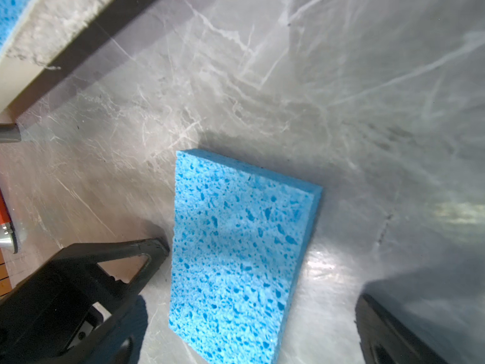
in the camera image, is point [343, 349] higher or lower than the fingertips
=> lower
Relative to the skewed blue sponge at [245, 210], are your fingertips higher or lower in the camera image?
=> lower
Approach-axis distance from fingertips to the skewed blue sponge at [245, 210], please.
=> 2.3 centimeters
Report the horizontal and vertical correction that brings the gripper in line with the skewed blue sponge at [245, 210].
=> left: 0.3 centimeters; up: 3.3 centimeters
